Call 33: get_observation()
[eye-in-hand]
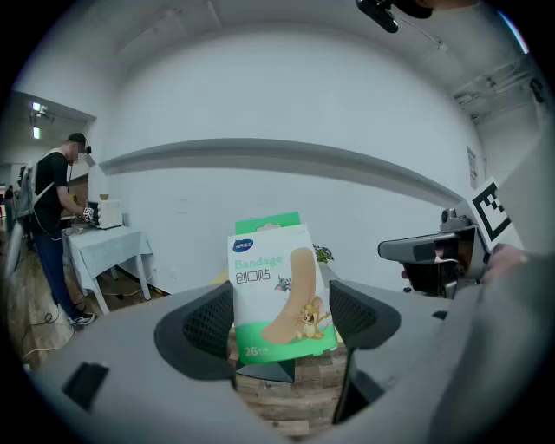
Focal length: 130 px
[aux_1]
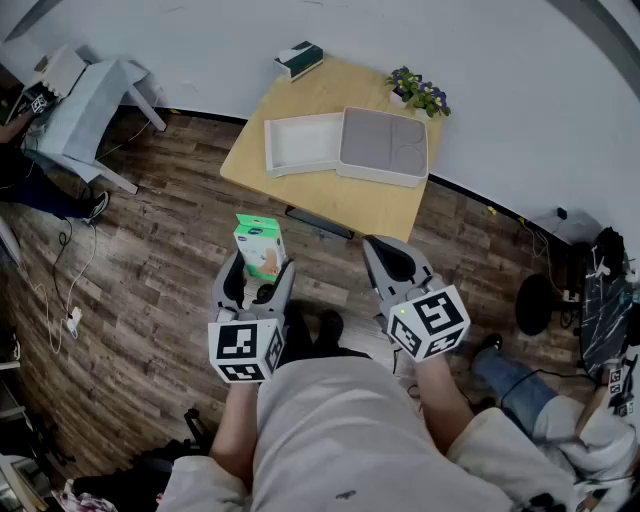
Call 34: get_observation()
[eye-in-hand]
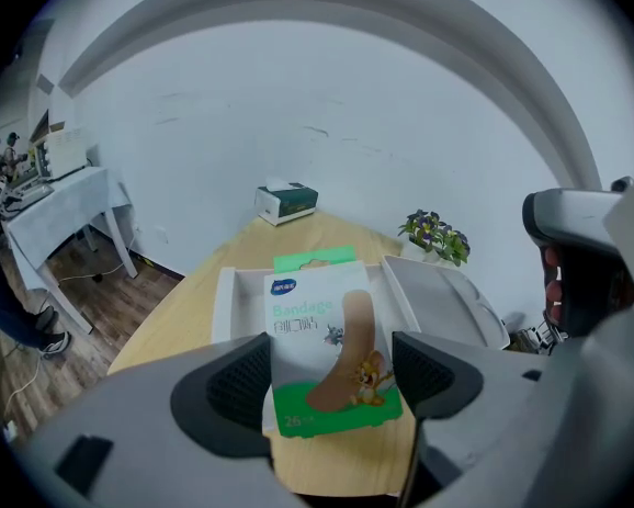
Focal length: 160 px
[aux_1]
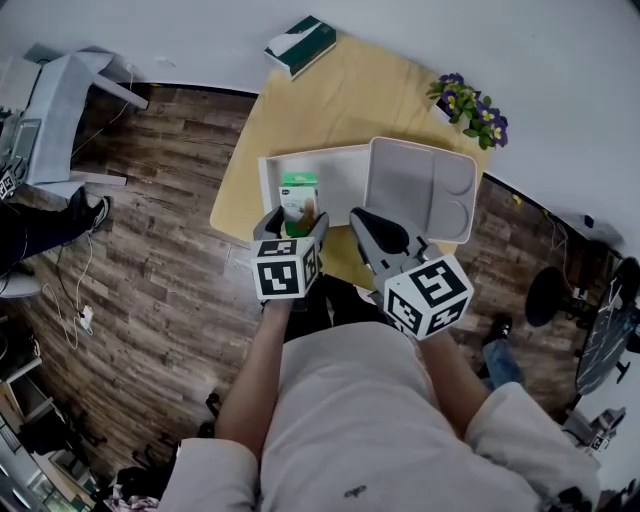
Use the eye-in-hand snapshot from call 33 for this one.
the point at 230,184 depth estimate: 86.9 centimeters
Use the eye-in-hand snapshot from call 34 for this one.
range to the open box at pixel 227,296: 15.9 centimeters
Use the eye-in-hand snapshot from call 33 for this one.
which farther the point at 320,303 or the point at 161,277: the point at 161,277
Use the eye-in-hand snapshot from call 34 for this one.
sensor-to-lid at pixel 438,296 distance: 22.0 centimeters
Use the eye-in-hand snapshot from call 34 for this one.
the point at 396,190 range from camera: 47.9 centimeters
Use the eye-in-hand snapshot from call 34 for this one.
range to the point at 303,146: 45.0 centimeters
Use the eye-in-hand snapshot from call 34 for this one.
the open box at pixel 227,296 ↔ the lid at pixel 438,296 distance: 29.3 centimeters
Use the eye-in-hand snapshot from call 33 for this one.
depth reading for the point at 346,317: 6.3 centimeters
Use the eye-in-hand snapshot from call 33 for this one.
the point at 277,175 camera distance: 85.7 centimeters
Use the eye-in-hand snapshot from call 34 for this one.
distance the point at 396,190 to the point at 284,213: 36.2 centimeters
